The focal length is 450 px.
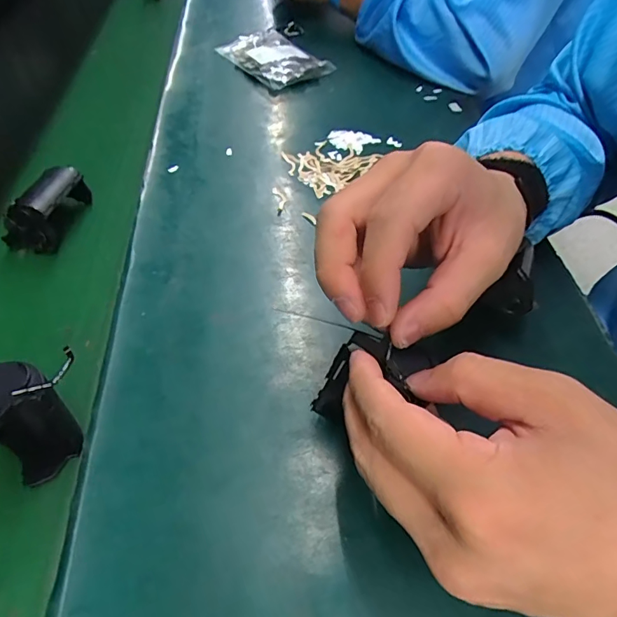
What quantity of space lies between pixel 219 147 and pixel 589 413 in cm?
41.1

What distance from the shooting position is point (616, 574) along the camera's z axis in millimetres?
135

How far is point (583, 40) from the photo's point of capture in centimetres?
35.0

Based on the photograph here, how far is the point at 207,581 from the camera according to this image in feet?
0.714

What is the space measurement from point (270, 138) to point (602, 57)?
299 millimetres

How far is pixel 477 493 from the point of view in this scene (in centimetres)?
13.6

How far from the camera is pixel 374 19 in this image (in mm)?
557

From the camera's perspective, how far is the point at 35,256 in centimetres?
37.4

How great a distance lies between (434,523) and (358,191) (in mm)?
145

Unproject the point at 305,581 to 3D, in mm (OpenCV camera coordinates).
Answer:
(-2, 132, 218)

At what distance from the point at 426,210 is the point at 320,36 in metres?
0.586

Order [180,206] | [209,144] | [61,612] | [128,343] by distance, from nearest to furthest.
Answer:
[61,612], [128,343], [180,206], [209,144]

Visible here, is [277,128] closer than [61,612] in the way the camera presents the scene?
No

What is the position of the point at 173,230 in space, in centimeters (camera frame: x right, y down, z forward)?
(-11.3, -6.5, 37.7)

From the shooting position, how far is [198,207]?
0.398 m

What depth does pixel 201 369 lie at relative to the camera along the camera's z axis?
29.4 cm

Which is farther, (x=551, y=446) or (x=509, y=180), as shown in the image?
(x=509, y=180)

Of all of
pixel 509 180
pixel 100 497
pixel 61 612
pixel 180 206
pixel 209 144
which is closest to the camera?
pixel 61 612

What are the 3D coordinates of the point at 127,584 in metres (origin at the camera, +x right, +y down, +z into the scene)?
(-0.087, 0.133, 0.216)

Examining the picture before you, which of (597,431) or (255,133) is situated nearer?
(597,431)

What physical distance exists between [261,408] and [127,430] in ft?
0.261

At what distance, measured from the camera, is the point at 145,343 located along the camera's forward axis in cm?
30.2

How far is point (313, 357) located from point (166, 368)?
0.313ft
